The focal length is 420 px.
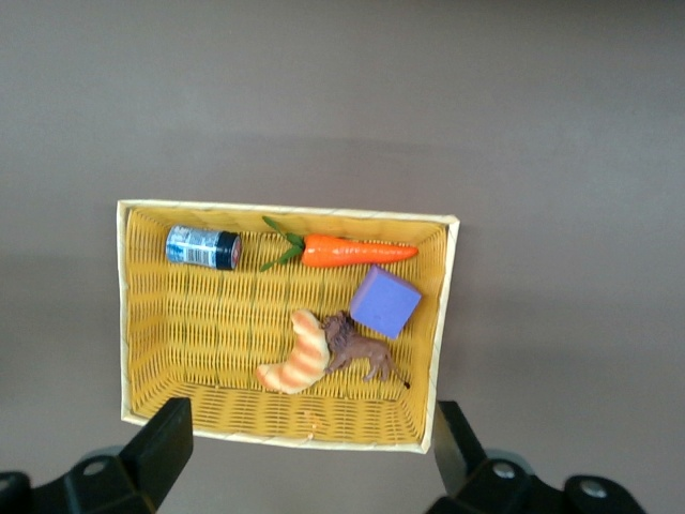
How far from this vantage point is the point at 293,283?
53.9 centimetres

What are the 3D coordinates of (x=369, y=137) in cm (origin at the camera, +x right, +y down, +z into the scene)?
(3.0, -15.0, 51.4)

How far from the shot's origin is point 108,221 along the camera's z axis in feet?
1.768

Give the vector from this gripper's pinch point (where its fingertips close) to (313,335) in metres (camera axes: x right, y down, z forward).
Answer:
(-0.030, 0.037, 0.357)

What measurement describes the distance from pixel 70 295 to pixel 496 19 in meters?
0.649

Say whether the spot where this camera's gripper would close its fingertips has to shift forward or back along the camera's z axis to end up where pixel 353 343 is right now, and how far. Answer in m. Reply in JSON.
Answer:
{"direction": "forward", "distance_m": 0.357}

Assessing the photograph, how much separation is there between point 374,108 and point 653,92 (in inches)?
13.33

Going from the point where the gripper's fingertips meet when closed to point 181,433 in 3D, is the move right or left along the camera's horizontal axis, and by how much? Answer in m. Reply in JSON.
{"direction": "left", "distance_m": 0.045}

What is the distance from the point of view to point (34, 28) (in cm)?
50.7

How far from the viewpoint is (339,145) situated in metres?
0.516

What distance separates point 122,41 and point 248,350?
421mm

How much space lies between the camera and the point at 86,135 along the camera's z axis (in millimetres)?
524

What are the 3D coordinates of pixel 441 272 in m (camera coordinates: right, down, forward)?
(0.112, 0.016, 0.481)

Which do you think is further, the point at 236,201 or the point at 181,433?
the point at 236,201

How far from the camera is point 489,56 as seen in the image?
1.629ft

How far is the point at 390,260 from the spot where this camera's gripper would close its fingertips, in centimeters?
36.3

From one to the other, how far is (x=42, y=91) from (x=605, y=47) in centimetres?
69.5

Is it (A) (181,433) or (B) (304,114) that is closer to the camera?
(A) (181,433)

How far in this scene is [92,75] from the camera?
0.513 m

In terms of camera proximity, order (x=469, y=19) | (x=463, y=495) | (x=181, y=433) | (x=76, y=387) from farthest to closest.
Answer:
(x=76, y=387)
(x=469, y=19)
(x=181, y=433)
(x=463, y=495)

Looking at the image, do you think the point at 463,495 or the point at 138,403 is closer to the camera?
the point at 463,495

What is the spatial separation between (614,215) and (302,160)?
0.401 meters

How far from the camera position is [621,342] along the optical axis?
21.35 inches

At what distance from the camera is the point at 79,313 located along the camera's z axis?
558 millimetres

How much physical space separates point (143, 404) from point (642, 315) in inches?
25.97

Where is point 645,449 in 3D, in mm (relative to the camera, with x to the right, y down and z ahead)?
(412, 261, 562)

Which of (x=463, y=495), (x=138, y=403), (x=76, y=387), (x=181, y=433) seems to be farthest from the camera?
(x=76, y=387)
